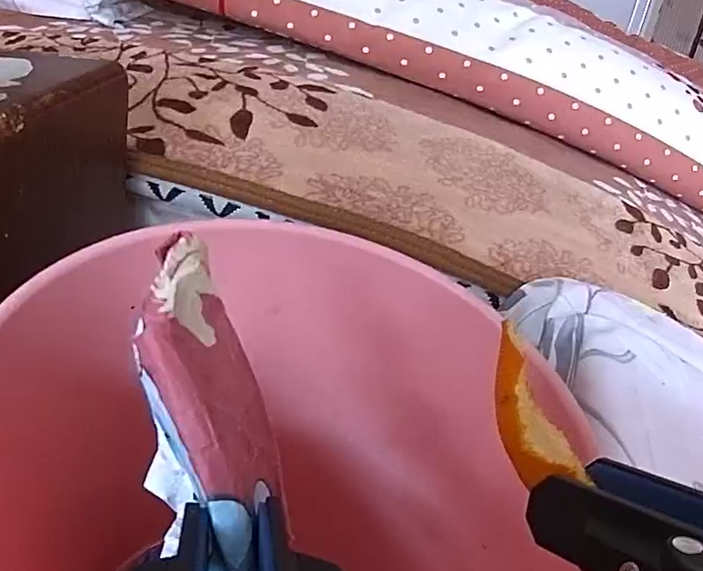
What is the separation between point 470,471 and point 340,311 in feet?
0.303

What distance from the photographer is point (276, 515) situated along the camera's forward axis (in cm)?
10.6

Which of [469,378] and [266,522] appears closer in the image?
[266,522]

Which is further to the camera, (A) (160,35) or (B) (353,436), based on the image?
(A) (160,35)

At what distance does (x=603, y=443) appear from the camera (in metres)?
0.240

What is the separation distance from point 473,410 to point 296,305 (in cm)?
9.2

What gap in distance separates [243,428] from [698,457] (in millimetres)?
270

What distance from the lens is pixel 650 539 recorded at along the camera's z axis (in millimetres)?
95

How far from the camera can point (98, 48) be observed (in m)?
0.454

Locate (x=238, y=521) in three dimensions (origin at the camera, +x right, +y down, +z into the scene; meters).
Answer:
(-0.022, 0.048, 0.105)

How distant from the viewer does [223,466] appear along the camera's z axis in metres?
0.107

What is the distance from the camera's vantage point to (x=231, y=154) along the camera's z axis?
362mm

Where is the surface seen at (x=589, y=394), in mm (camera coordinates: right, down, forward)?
(126, 51, 271)

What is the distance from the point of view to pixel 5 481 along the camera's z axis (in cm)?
14.5

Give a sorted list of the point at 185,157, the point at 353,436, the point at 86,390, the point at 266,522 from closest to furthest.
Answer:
the point at 266,522 → the point at 86,390 → the point at 353,436 → the point at 185,157

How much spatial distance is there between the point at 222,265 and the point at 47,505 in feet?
0.403

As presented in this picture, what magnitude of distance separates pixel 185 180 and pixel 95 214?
0.068 meters

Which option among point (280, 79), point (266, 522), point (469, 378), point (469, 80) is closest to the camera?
point (266, 522)

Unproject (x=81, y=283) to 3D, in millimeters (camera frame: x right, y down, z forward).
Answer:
(-99, -3, 190)

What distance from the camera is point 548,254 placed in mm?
369

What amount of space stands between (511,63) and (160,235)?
1.390 feet

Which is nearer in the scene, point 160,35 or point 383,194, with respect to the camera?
point 383,194

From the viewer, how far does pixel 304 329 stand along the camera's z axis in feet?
0.857
